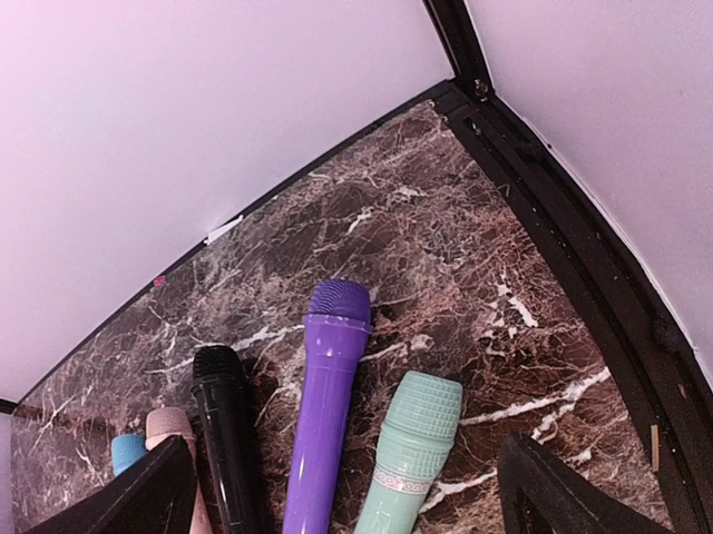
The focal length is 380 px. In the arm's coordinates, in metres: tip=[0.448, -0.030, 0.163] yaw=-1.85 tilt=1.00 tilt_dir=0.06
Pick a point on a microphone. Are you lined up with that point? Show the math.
Microphone: pixel (419, 425)
Where the gripper would land, going straight down: (456, 449)
Offset right in the picture: about -0.015 m
Offset up in the picture: about 0.016 m
Picture right, in the arm's axes = (cos(yaw), sin(yaw)) = (cos(-1.85), sin(-1.85)) = (-0.276, -0.961)
Picture up, in the arm's axes = (-sin(yaw), cos(yaw)) = (0.961, -0.276)
Move = offset right * picture right + offset up * picture up = -0.015 * (-0.276, -0.961) + 0.016 * (0.961, -0.276) = (0.020, 0.010) m
Goal = tip + move = (0.448, -0.030) + (0.020, 0.010) = (0.468, -0.020) m
Distance to move = sqrt(0.020^2 + 0.010^2) = 0.022 m
Lined up (within 0.02 m)? 0.022 >= 0.02, so no
